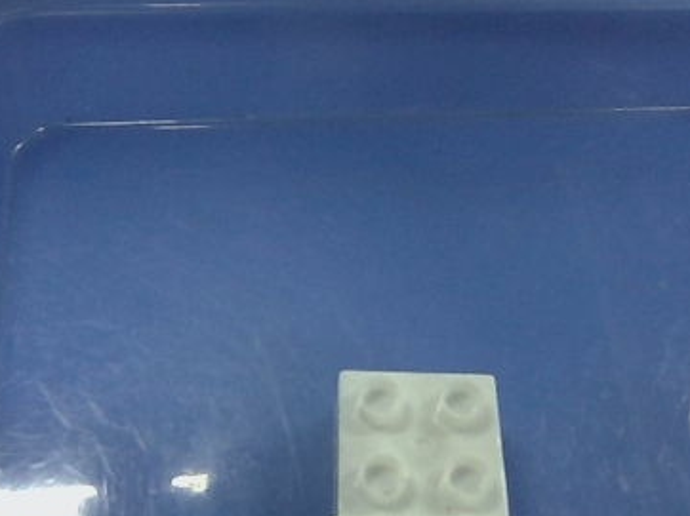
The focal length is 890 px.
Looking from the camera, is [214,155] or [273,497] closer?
[273,497]

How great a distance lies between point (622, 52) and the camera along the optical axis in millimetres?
245

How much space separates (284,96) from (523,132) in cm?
6.7

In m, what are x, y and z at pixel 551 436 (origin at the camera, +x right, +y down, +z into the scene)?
(0.046, 0.040, 0.194)

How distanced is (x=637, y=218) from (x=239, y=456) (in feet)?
0.40

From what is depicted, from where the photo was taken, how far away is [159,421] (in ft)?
0.62

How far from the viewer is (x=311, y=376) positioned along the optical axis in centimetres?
19.9

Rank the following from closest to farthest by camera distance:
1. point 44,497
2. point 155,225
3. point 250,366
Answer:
point 44,497 → point 250,366 → point 155,225

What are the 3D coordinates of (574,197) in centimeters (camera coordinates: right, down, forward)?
(6.1, -1.6, 23.6)

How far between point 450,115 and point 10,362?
0.13 m

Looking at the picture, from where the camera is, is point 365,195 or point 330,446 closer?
point 330,446

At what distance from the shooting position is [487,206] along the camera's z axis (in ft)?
0.76

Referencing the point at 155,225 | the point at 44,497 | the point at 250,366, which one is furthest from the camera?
the point at 155,225

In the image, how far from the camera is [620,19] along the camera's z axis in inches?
9.40

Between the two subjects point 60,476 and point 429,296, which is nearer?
point 60,476

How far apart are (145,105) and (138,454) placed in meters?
0.10

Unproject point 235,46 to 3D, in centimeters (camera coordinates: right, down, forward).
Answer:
(-2.8, -5.4, 23.1)

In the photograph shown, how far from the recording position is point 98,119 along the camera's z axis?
0.781ft

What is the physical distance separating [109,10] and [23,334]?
0.08 meters

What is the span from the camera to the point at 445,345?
20.6 cm

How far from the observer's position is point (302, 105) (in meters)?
0.24

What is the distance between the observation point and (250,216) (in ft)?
0.74

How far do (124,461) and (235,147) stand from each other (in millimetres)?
92
